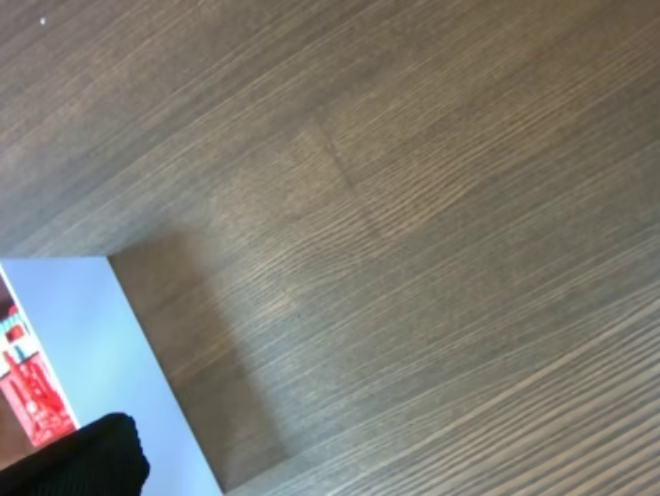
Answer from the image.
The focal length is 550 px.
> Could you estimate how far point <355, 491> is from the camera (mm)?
About 365 mm
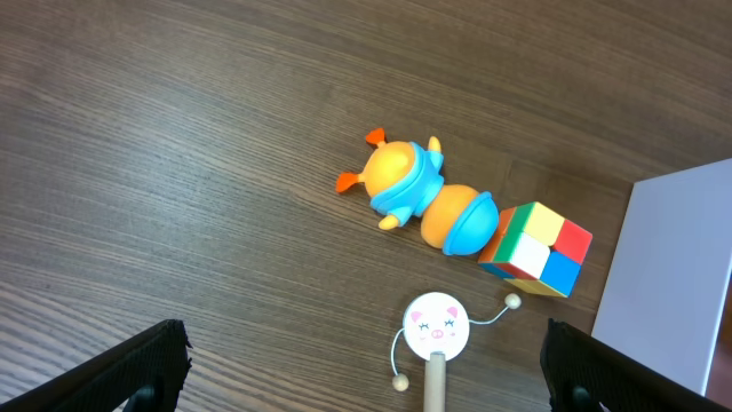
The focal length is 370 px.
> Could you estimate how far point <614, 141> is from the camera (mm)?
About 336 mm
